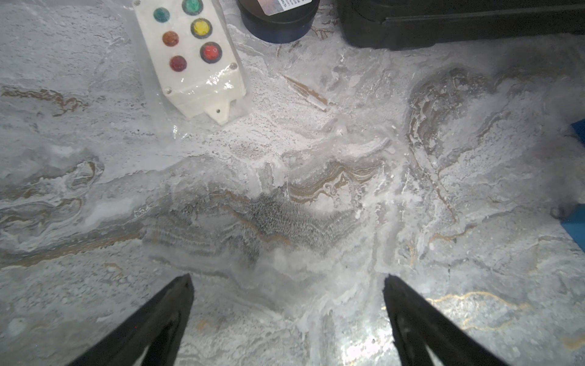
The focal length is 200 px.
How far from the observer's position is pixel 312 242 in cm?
16.0

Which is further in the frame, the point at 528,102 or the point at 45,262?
the point at 528,102

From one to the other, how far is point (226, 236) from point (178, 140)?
0.08 m

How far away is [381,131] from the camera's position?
0.19 meters

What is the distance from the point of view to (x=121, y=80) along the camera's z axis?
0.602 feet

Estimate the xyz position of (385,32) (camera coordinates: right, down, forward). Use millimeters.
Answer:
(86, -116, 180)

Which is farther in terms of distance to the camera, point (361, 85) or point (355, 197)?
point (361, 85)

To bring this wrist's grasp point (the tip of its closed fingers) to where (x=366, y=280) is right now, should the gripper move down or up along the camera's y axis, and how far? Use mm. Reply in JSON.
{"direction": "down", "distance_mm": 26}

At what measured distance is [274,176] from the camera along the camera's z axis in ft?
0.56

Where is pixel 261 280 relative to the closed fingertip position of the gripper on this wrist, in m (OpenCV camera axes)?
(-0.020, 0.024, 0.056)

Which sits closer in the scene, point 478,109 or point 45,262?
point 45,262

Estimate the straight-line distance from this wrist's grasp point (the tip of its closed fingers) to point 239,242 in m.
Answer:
0.07

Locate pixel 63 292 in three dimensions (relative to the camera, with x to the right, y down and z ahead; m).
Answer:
(-0.155, 0.078, 0.141)

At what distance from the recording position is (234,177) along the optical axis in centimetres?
16.8

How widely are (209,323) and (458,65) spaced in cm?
31.4

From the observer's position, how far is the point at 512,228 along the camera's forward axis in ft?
0.57

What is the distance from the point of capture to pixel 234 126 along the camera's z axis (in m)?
0.18

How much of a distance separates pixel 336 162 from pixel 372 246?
6.9 cm

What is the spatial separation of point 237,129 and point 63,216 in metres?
0.14

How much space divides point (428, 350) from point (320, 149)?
0.13m

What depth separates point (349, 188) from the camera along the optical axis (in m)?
0.17

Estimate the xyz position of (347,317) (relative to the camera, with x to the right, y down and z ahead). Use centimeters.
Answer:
(4.3, 9.8, 14.9)

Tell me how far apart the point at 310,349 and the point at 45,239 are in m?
0.20

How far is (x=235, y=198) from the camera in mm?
164

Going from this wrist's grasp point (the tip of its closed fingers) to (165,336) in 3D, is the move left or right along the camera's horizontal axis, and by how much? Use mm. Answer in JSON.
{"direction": "left", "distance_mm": 48}
